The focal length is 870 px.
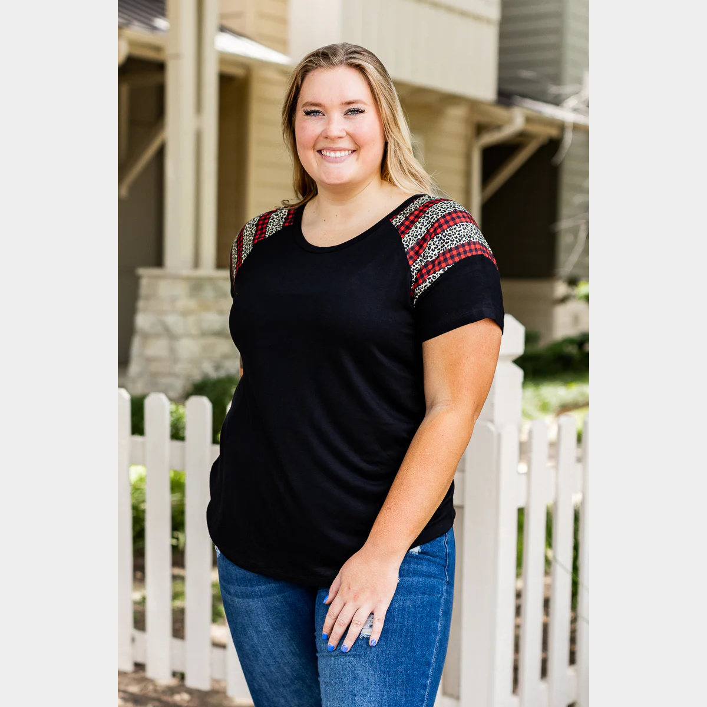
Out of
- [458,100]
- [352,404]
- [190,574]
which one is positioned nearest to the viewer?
[352,404]

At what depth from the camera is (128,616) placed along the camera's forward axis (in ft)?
10.4

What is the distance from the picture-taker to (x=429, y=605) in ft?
5.17

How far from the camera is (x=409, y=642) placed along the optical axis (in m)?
1.54

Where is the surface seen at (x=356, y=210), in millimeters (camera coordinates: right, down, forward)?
(5, -273, 1666)

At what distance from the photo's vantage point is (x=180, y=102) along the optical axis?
7.18 m

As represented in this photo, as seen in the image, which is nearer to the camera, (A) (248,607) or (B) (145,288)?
(A) (248,607)

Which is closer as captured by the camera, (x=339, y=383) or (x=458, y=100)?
(x=339, y=383)

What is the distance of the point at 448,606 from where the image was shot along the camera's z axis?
63.9 inches

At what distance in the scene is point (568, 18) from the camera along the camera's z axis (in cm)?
1281

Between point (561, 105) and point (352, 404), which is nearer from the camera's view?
point (352, 404)

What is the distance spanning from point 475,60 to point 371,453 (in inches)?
374

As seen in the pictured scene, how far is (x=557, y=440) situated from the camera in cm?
275

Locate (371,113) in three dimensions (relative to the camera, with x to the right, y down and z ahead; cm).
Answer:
(3, -45, 163)

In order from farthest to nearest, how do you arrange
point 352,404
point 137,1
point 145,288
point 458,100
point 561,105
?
point 561,105 → point 458,100 → point 137,1 → point 145,288 → point 352,404

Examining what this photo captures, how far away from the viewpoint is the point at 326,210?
1705 millimetres

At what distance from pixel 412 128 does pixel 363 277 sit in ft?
33.1

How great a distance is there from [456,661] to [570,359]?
914 cm

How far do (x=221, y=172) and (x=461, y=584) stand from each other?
8.07 metres

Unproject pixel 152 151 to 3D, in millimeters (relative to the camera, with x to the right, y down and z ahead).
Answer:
(-2123, -2129, 9188)

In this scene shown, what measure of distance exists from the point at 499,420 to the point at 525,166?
11.9 m

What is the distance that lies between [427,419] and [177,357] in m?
5.88

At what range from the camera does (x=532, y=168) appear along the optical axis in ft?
44.8
